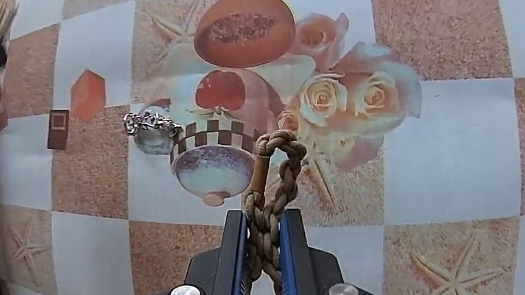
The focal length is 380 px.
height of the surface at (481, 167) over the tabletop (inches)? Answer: 0.0 inches.
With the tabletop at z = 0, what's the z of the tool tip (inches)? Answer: 1.7 inches.
